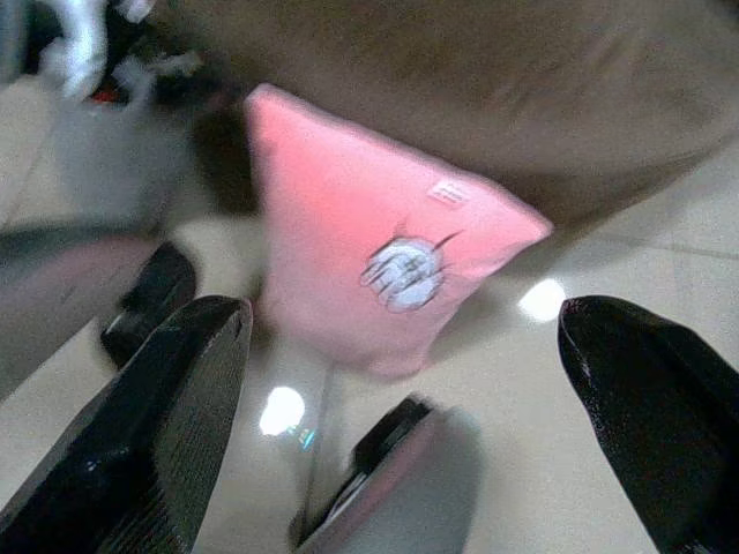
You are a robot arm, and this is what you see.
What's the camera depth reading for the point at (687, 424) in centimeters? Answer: 6.7 cm
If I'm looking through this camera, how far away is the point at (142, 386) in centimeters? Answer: 6.6 cm
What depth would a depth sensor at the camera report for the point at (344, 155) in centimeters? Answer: 43.3 cm
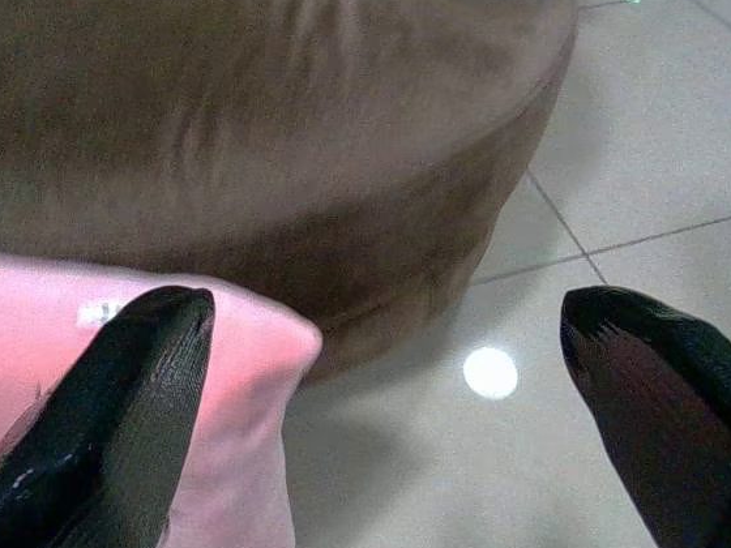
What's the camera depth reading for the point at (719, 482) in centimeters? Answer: 6.6 cm
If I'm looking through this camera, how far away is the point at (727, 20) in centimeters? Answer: 103.0 cm
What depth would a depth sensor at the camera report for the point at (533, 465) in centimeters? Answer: 56.9 cm
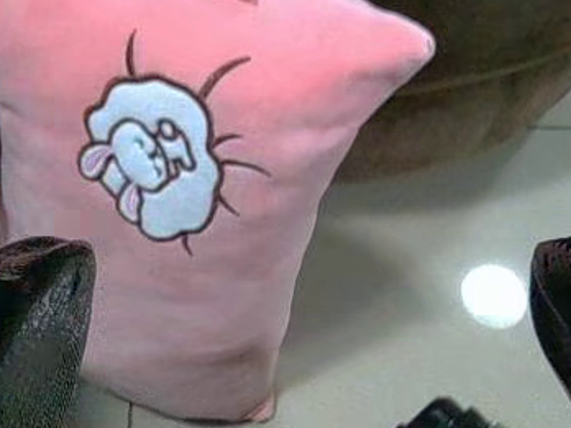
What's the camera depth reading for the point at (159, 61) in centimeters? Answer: 28.3 cm
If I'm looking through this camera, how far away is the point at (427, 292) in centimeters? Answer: 62.1 cm
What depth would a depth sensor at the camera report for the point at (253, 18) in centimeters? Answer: 27.9 cm
